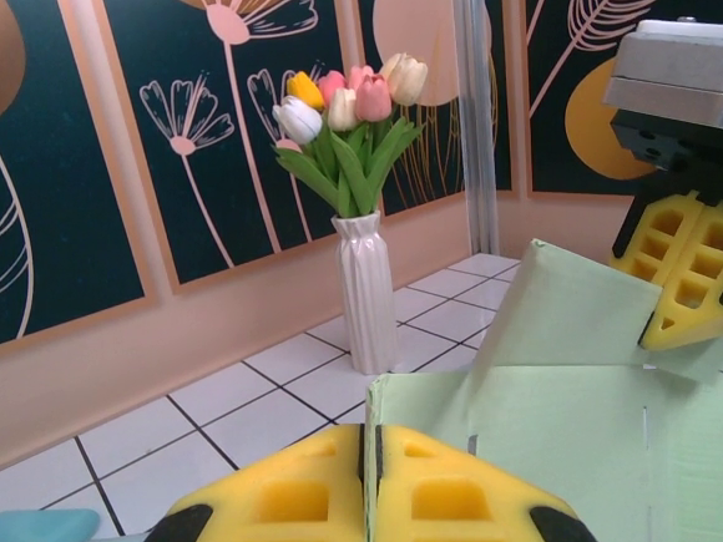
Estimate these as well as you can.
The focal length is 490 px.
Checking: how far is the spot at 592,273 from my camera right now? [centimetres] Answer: It's roughly 15.8 centimetres from the lens.
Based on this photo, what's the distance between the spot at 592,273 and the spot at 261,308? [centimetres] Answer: Estimated: 57.7 centimetres.
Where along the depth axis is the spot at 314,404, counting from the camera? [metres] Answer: Estimated at 0.524 metres.
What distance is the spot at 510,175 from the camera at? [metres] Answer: 0.898 metres.
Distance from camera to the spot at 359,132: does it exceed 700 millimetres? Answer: no
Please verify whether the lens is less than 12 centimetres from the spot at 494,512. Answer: yes
